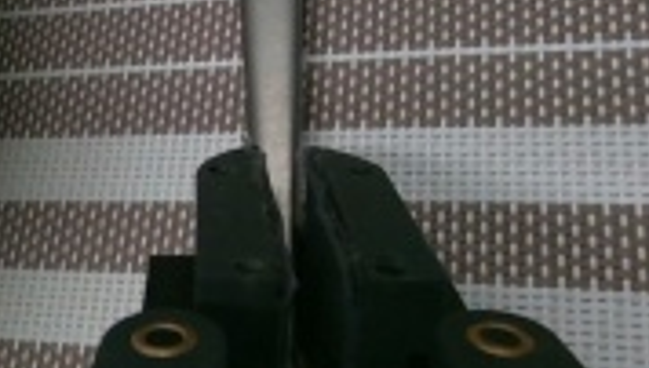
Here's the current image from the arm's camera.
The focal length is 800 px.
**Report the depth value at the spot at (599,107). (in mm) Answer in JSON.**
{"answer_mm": 115}

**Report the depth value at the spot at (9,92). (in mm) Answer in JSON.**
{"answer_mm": 134}

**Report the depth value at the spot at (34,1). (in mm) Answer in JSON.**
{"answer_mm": 140}

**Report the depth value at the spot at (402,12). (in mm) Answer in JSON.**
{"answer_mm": 125}

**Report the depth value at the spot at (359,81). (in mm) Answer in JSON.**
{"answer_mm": 122}

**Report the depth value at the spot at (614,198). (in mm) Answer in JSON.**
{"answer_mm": 111}

